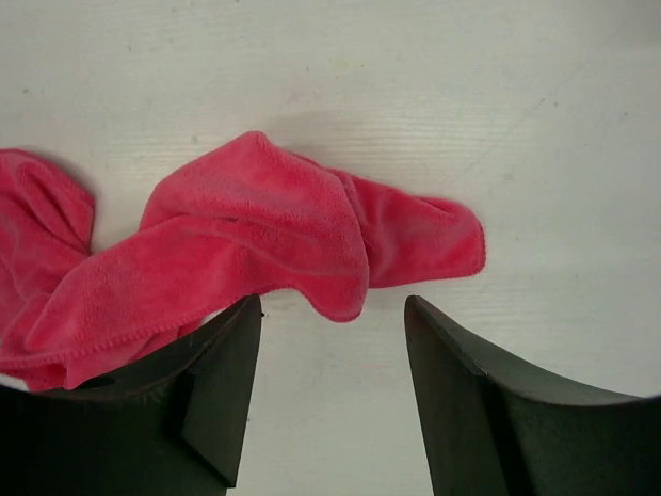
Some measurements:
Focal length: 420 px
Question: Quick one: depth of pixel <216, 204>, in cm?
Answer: 21.9

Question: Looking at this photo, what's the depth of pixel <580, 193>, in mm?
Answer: 256

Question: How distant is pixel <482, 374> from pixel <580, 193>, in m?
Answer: 0.226

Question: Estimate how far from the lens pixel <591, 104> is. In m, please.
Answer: 0.248

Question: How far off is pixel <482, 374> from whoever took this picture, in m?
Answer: 0.078

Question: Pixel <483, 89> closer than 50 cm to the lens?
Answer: yes

